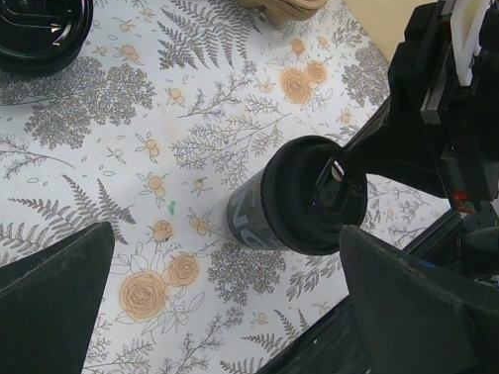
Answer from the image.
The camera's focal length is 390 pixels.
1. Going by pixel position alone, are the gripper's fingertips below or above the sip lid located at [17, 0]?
below
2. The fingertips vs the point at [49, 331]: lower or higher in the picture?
higher
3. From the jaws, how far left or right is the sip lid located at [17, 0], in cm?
left by 14.6
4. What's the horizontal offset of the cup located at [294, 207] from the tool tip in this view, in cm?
right by 4.7
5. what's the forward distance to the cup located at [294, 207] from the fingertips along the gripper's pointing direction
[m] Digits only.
0.082
